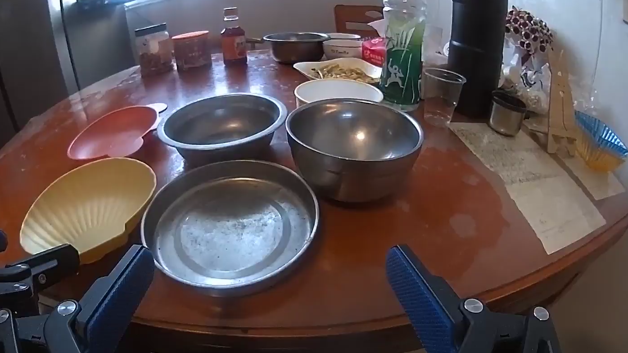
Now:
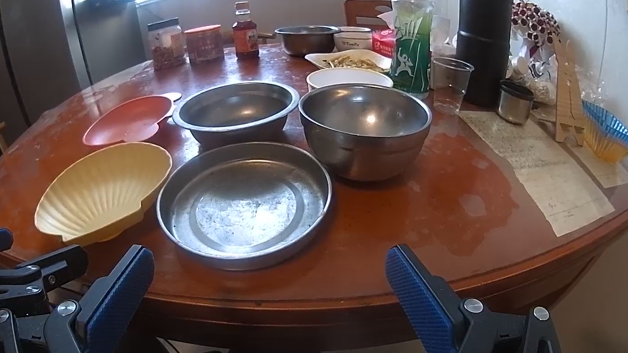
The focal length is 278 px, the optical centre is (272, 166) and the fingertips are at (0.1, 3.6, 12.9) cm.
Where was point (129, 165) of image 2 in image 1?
[113, 182]
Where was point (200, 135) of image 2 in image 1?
[185, 152]
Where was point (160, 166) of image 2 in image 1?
[144, 184]
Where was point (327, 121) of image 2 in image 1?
[314, 141]
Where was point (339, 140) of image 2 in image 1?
[327, 163]
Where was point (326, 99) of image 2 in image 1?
[314, 115]
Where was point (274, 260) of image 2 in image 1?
[261, 286]
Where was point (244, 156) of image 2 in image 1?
[230, 174]
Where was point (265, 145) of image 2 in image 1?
[251, 163]
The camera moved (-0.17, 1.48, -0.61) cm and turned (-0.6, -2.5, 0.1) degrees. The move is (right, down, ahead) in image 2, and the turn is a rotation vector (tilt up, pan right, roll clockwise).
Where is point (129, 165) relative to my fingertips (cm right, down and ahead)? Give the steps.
Same point in image 1: (113, 182)
Lens distortion: too large to triangulate
Estimated depth ≈ 27.1 cm
Right of the camera ≈ -15.4 cm
Down from the camera ≈ -0.1 cm
Offset = (right, down, depth) − fingertips = (-15.4, -0.1, 27.1) − (0.1, 3.6, 12.9) = (-15.5, -3.7, 14.2) cm
Between the fingers? no
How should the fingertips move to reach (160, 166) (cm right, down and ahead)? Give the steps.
Same point in image 1: (144, 184)
Lens distortion: too large to triangulate
Estimated depth ≈ 25.3 cm
Right of the camera ≈ -10.8 cm
Down from the camera ≈ 0.0 cm
Offset = (right, down, depth) − fingertips = (-10.8, 0.0, 25.3) − (0.1, 3.6, 12.9) = (-10.9, -3.6, 12.4) cm
Between the fingers? no
